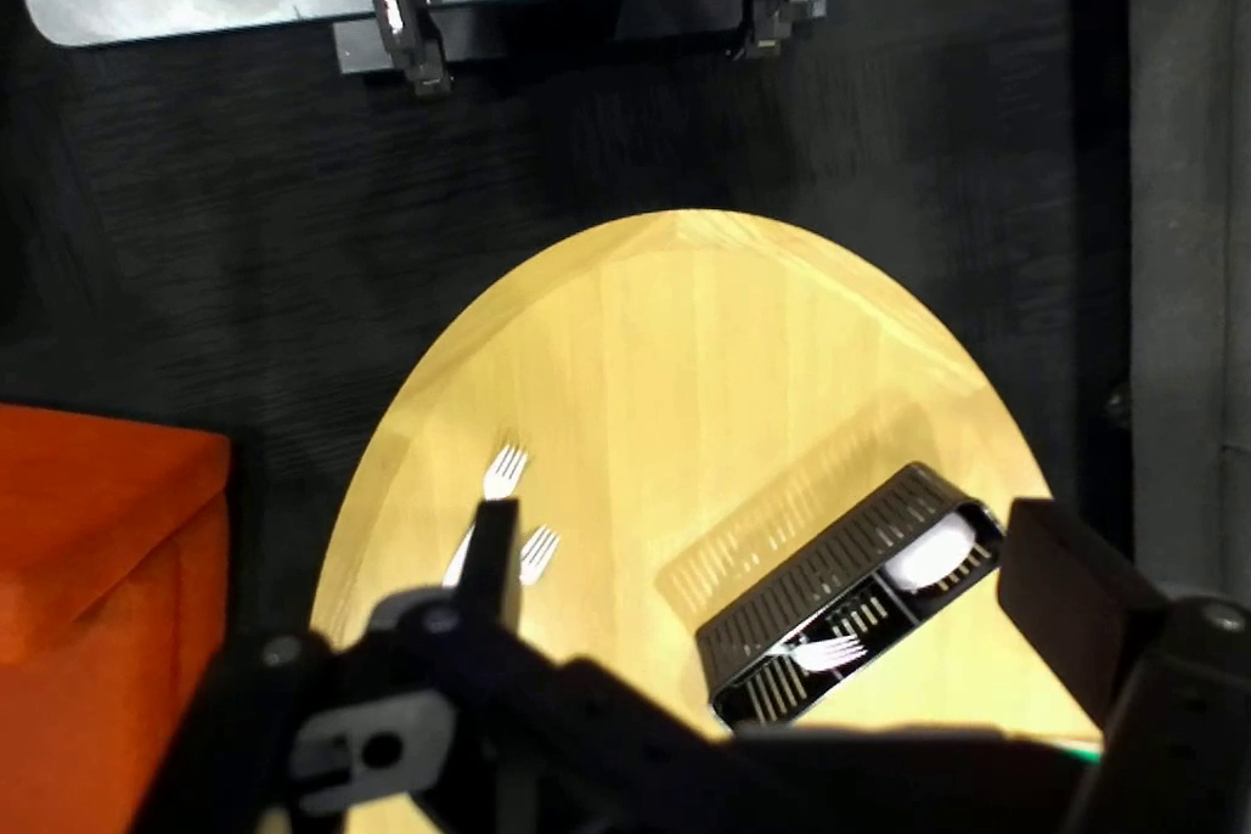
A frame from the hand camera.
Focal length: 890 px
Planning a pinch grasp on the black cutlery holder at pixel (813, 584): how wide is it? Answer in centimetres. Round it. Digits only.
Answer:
11
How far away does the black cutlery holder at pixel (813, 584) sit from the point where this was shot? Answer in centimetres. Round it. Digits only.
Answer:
72
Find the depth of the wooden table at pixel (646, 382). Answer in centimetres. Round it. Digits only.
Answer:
75
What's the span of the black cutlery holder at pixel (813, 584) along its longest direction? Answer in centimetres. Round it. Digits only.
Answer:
27
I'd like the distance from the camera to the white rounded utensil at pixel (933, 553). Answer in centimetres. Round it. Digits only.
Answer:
70
